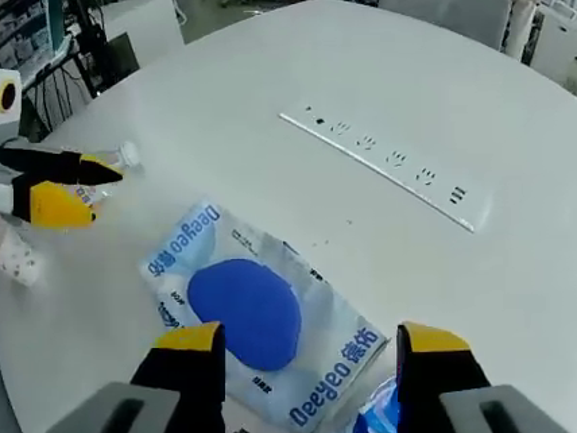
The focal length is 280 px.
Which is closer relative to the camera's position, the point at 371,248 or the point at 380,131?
the point at 371,248

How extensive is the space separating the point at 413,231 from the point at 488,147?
195mm

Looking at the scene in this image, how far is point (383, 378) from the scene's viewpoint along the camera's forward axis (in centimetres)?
19.0

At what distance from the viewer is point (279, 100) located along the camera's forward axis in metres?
0.404

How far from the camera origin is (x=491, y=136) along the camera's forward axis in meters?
0.325

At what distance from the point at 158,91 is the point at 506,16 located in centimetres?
97.3

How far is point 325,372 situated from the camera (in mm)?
181

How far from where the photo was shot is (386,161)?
12.35 inches

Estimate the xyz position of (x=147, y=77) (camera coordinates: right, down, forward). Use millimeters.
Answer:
(-323, -305, 529)

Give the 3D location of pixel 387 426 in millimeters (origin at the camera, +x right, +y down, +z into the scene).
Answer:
(63, 143, 143)

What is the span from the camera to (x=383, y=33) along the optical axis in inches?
21.76

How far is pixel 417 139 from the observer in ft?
1.087

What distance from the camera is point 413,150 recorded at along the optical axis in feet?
1.053

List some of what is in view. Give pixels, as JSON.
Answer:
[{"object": "broad white worktop", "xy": [560, 277]}]

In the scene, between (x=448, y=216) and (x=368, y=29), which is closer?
(x=448, y=216)

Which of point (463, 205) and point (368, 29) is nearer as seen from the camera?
point (463, 205)

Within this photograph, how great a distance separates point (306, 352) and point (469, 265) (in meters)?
0.173

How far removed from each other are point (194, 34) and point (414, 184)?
352.7 centimetres
